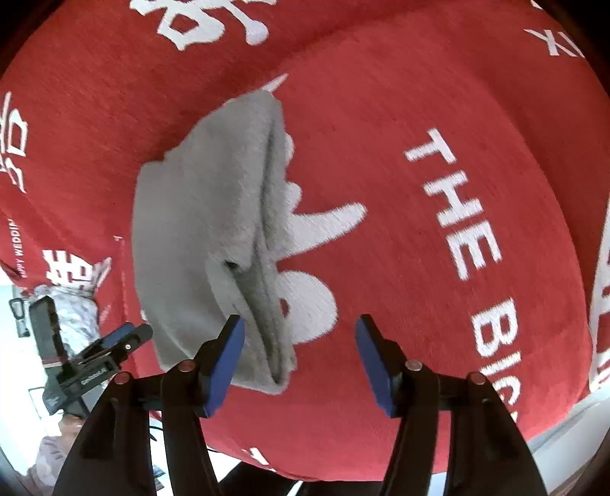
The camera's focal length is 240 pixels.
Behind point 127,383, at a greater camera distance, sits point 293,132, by 13.2 centimeters.
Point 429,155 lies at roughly 13.4 centimeters from the camera.
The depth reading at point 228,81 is 22.5 centimeters.
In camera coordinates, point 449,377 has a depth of 6.9 centimeters.
